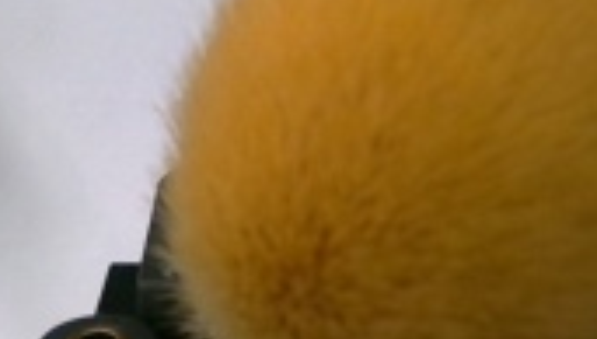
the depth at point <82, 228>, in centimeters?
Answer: 34.4
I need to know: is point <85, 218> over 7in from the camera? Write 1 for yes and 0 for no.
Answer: 1
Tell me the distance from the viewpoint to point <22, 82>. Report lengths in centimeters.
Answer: 39.6
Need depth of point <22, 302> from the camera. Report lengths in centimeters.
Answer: 32.6
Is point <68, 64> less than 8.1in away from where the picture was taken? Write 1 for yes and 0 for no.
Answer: 0
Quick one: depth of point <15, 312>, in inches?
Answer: 12.8
